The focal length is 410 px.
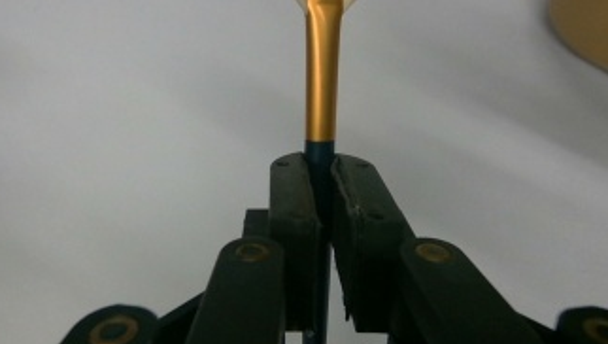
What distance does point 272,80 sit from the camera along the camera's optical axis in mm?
170

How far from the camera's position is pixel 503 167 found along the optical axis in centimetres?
16.0

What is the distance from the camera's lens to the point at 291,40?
170 millimetres

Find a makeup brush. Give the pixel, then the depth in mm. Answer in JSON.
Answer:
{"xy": [321, 70], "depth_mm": 80}

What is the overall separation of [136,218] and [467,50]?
0.152 metres

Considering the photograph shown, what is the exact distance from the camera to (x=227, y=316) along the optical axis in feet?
0.160

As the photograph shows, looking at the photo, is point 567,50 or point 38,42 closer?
point 567,50

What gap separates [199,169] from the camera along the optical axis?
17.2 cm

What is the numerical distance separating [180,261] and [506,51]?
0.511 ft

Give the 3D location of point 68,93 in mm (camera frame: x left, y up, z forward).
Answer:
(106, 35, 179)

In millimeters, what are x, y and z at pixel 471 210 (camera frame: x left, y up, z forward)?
(-64, -15, 160)

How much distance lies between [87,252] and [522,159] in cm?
18.2

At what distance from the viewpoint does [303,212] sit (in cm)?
6.8

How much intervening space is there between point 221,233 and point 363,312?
0.360ft

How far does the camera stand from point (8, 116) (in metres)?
0.182

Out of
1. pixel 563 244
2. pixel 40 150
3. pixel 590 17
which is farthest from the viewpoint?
pixel 40 150

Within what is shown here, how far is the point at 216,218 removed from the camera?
0.559 ft

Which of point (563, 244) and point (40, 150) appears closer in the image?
point (563, 244)
